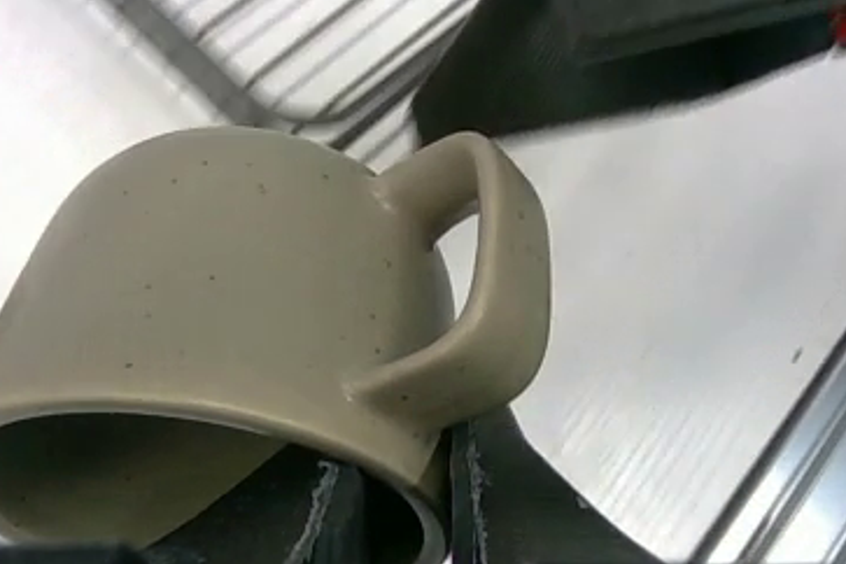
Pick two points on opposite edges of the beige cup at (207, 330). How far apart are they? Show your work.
Physical size: about 6.6 cm
Opposite edges: (8, 301), (529, 378)
Size in the image = sqrt((529 - 8)^2 + (378 - 301)^2) = 527 px
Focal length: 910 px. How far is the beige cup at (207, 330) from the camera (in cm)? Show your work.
Distance = focal length * physical size / size in the image = 910 * 6.6 / 527 = 11.4 cm
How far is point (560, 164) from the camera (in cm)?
41.4
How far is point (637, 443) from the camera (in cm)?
37.9
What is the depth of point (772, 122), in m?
0.45
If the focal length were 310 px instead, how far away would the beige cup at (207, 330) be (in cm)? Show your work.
Distance = focal length * physical size / size in the image = 310 * 6.6 / 527 = 3.9 cm
